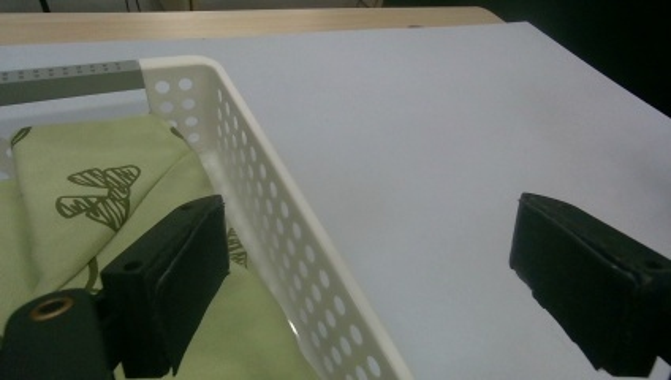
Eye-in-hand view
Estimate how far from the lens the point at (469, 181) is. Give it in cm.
I'd estimate 32.4cm.

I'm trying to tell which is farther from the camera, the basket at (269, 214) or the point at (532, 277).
The basket at (269, 214) is further.

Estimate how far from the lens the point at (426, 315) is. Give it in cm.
Roughly 23.0cm from the viewpoint.

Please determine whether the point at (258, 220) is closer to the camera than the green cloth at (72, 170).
nope

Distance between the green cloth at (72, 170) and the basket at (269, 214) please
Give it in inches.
My estimate is 4.0in.

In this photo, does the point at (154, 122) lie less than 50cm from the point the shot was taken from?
yep

